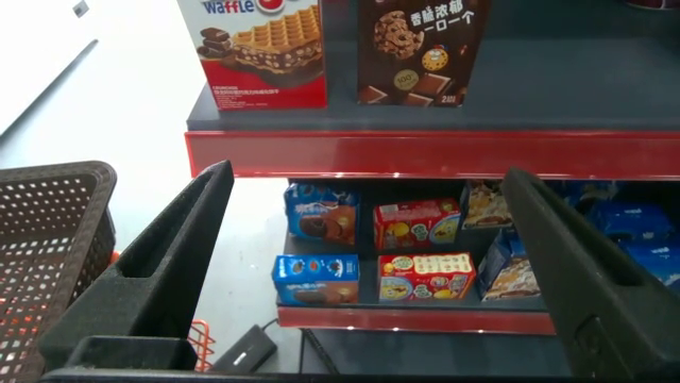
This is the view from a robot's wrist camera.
Of the two, the point at (556, 153) and the point at (257, 31), which one is farther back? -> the point at (556, 153)
does the point at (438, 20) sit closer to the lens than the point at (544, 77) does -> yep
Looking at this photo, what's the depth of the point at (516, 304)? -> around 54.3 cm
